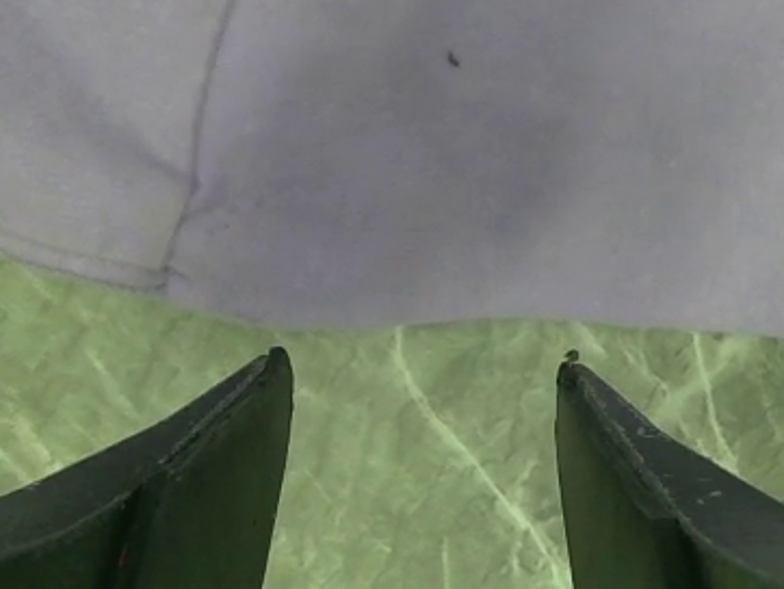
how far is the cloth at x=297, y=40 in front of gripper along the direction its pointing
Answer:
0.070 metres
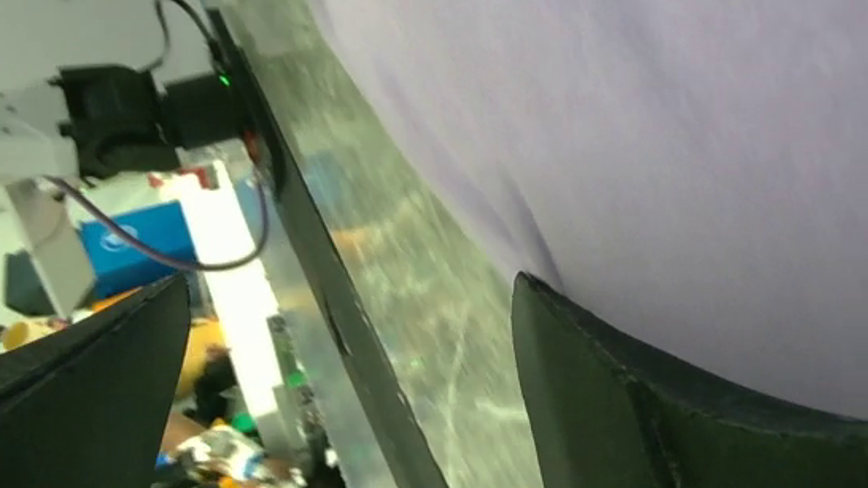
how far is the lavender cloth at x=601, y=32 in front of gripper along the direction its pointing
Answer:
0.013 metres
